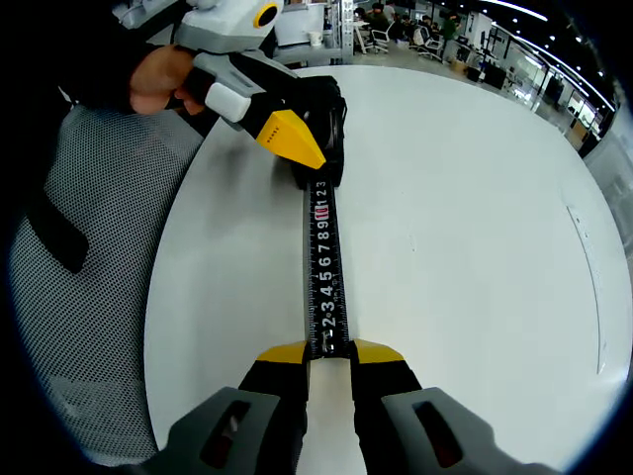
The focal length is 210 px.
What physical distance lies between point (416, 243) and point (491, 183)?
14.4cm

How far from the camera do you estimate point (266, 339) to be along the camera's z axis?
0.129m

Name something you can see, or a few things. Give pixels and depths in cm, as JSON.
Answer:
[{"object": "case", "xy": [325, 119], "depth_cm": 13.3}]

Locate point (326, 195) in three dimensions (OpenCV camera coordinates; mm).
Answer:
(2, -37, 162)

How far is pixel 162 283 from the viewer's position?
5.94 inches

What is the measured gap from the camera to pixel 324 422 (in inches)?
3.95

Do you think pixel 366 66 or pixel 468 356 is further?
pixel 366 66

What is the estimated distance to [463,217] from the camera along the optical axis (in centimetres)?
16.3

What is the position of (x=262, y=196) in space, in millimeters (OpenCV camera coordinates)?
(-57, -43, 185)

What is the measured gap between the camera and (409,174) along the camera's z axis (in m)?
0.187

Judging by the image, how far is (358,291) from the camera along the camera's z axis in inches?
5.56

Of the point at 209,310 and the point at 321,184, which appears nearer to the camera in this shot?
the point at 209,310

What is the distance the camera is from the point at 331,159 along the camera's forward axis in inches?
6.17

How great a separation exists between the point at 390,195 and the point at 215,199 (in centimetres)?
16.9

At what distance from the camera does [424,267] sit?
5.70 inches

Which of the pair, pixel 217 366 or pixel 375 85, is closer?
pixel 217 366

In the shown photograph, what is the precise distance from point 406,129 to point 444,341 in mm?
240
